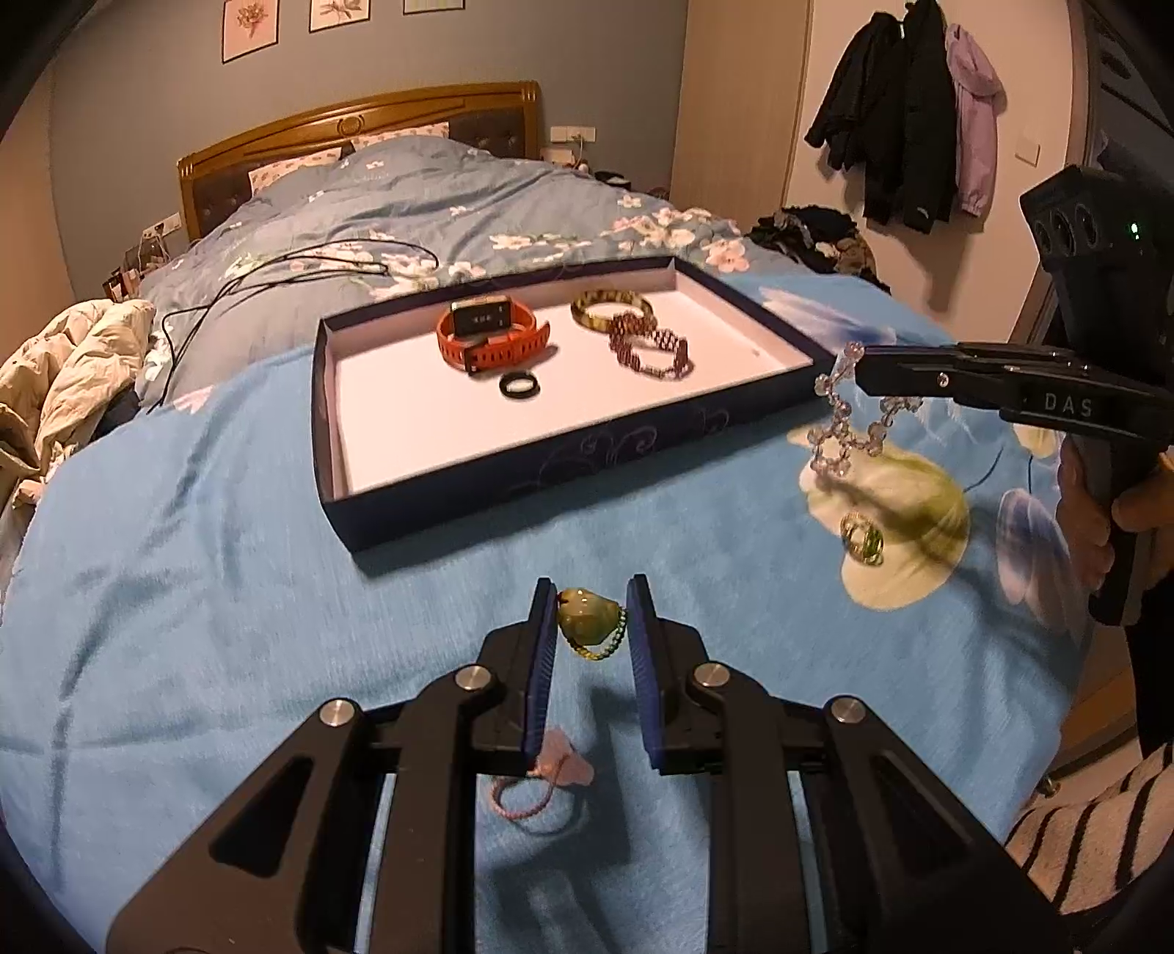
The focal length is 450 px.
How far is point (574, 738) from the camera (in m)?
0.127
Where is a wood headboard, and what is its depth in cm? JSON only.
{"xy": [495, 117], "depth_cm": 161.7}
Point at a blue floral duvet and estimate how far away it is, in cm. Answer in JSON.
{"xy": [213, 561], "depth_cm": 15.3}
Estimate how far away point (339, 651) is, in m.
0.138
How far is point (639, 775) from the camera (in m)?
0.119
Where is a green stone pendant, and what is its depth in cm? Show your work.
Position in the image: (588, 617)
Endpoints: (590, 591), (590, 645)
Span in pixels = 645 - 591 = 54 px
True span ≈ 1.5 cm
Distance from the camera = focal length × true span / span in pixels = 450 × 1.5 / 54 = 12.5 cm
